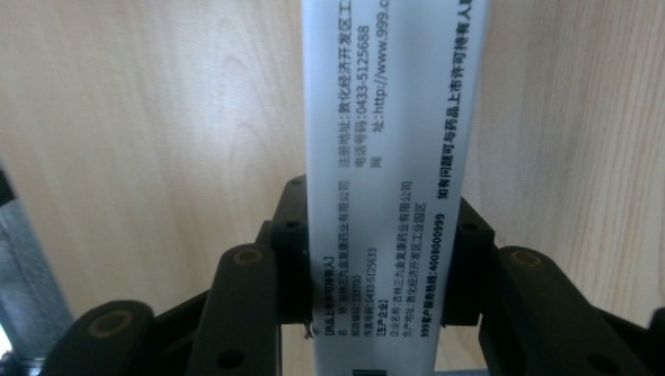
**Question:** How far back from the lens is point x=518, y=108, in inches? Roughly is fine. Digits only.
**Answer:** 6

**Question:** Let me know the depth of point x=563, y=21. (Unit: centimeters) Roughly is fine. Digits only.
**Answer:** 14

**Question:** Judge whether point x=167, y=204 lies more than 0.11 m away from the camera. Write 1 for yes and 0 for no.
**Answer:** 1

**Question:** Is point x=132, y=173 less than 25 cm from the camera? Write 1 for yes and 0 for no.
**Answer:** 1

